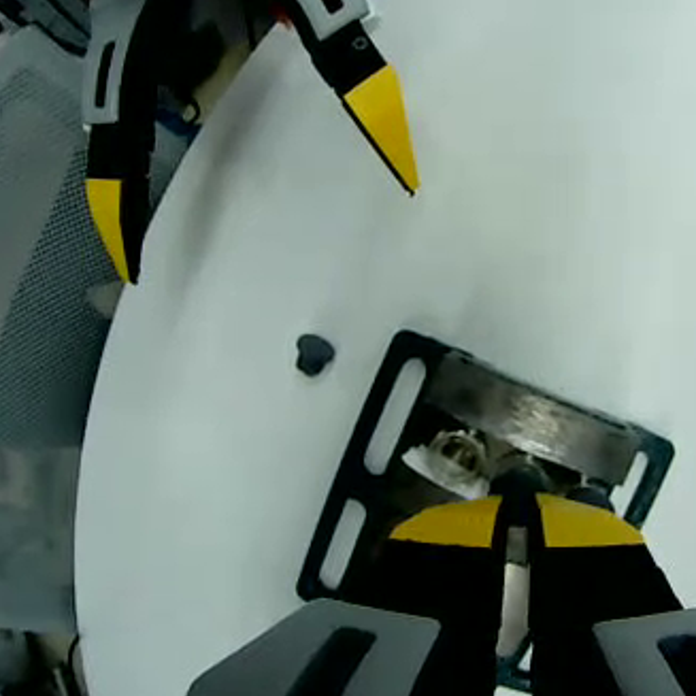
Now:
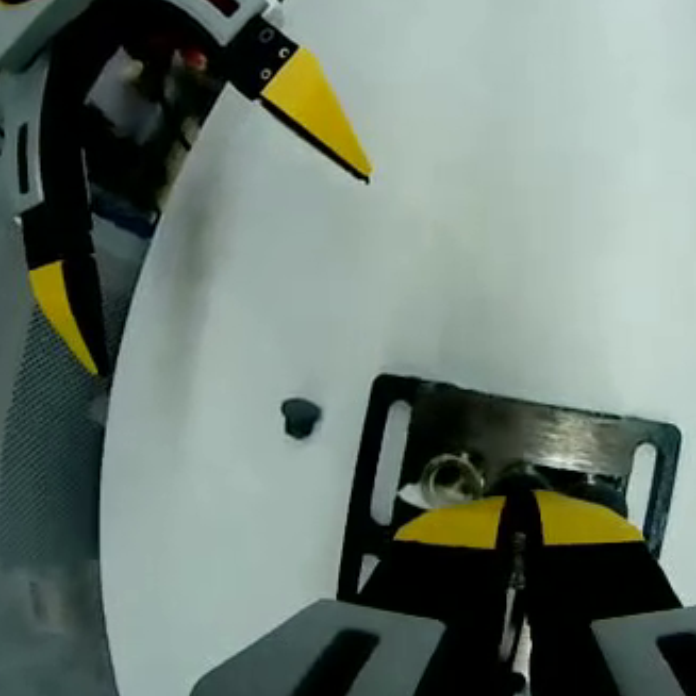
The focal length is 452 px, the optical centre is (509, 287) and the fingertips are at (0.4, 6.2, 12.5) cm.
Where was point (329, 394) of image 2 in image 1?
[346, 338]
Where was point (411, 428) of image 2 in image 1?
[422, 388]
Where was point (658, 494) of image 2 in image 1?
[641, 500]
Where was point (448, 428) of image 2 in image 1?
[459, 401]
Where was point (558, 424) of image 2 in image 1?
[561, 418]
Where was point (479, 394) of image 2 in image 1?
[493, 371]
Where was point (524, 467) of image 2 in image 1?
[525, 456]
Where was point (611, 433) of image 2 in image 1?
[611, 438]
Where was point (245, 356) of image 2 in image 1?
[265, 284]
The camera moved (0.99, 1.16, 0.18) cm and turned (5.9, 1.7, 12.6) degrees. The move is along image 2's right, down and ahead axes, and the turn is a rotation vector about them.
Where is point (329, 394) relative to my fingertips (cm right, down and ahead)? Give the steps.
Match in image 1: (346, 338)
Lens distortion: too large to triangulate
Depth by eye: about 19.2 cm
Right of the camera: about -8.2 cm
Down from the camera: about 4.9 cm
Offset = (right, down, depth) - fingertips = (-8.2, 4.9, 19.2) - (0.4, 6.2, 12.5) = (-8.6, -1.3, 6.7) cm
If I closed now, would that point be between the fingertips? no
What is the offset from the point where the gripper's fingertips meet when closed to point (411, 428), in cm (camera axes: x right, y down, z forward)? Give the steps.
Match in image 1: (422, 388)
Lens distortion: too large to triangulate
Depth by eye: about 14.5 cm
Right of the camera: about -3.3 cm
Down from the camera: about 4.8 cm
Offset = (right, down, depth) - fingertips = (-3.3, 4.8, 14.5) - (0.4, 6.2, 12.5) = (-3.7, -1.4, 2.0) cm
If I closed now, would that point be between the fingertips? no
